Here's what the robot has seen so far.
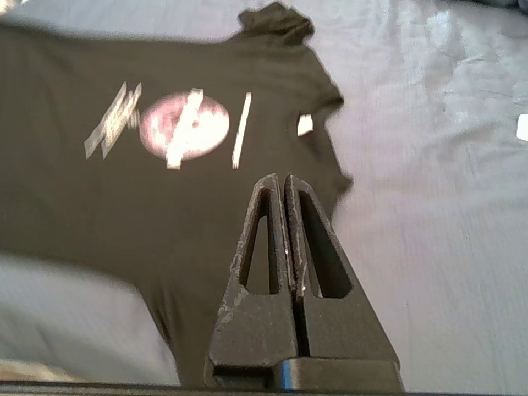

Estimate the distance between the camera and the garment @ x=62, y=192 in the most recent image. ~43.5 centimetres.
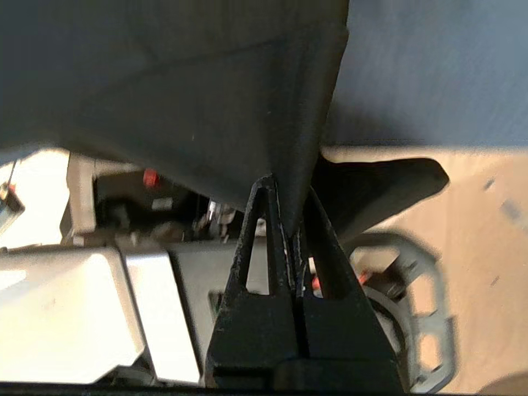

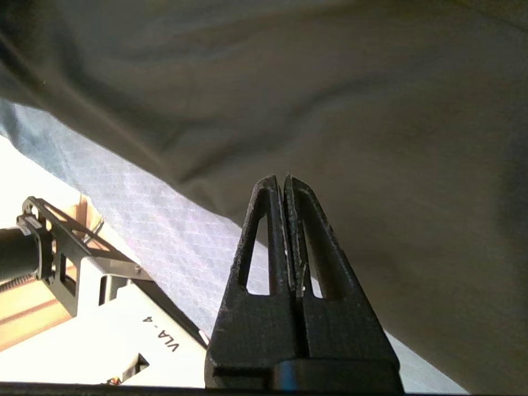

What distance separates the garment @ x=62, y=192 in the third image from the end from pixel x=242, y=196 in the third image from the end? ~22.6 centimetres.
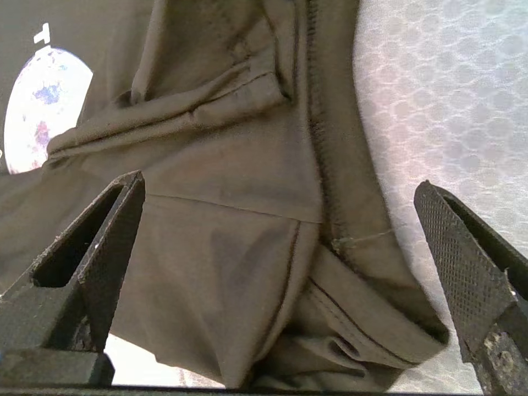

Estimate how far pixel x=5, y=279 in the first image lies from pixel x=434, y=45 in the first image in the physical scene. ~78.3 centimetres.
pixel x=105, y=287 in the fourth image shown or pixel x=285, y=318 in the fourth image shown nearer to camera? Pixel x=105, y=287 in the fourth image shown.
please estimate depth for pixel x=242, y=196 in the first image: ~43.4 centimetres.
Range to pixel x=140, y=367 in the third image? ~37.5 centimetres.
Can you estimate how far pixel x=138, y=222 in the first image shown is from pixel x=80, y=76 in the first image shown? ~37.0 centimetres.
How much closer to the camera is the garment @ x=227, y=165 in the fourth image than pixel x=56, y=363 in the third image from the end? 14.0 centimetres.
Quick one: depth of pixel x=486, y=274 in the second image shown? ~71.5 centimetres.
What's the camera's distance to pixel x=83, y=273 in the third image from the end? ~34.7 centimetres.
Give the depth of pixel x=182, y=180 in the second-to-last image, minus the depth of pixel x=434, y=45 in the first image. -51.0 centimetres.
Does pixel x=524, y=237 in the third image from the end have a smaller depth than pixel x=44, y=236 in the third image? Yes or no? No.
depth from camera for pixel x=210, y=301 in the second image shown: ~33.4 centimetres.
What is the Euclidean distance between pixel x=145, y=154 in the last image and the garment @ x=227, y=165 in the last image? ~5.8 centimetres.
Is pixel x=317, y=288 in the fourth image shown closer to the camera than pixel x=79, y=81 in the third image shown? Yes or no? Yes.
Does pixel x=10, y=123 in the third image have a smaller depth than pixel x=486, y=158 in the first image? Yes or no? Yes.
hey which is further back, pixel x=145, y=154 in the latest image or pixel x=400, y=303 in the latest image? Pixel x=145, y=154 in the latest image.
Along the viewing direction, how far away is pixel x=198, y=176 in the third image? ~17.6 centimetres.
